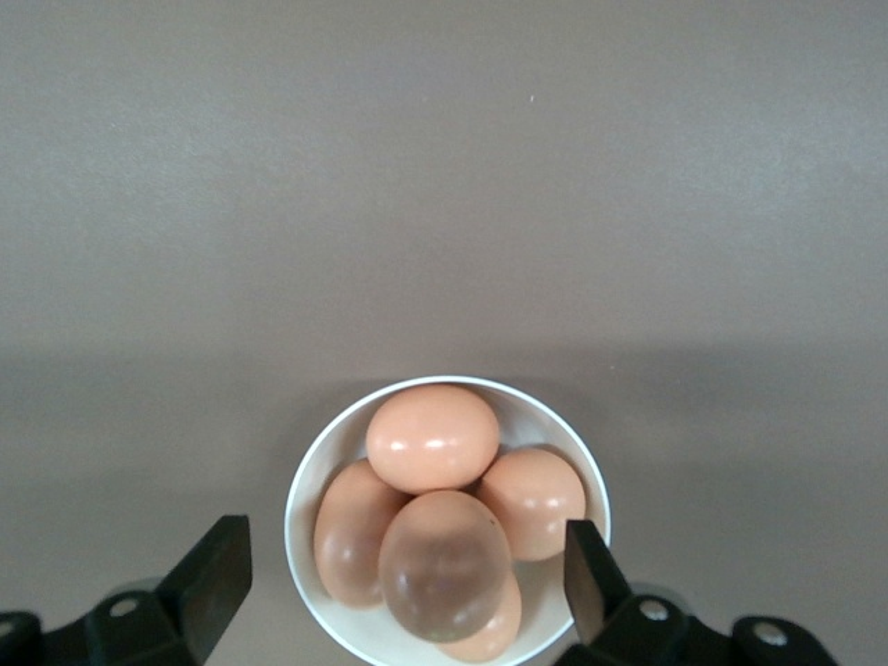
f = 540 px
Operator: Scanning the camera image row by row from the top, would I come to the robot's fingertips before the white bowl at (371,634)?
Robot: yep
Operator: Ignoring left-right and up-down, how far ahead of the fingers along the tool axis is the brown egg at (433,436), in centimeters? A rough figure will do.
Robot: 3 cm
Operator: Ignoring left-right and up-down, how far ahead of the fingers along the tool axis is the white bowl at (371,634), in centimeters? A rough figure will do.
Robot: 4 cm
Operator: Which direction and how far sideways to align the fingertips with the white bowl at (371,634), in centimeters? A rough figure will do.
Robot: left 2 cm
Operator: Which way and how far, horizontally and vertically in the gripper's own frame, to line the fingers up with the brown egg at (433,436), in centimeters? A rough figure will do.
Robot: right 1 cm; up 2 cm
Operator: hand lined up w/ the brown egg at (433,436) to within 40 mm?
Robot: yep
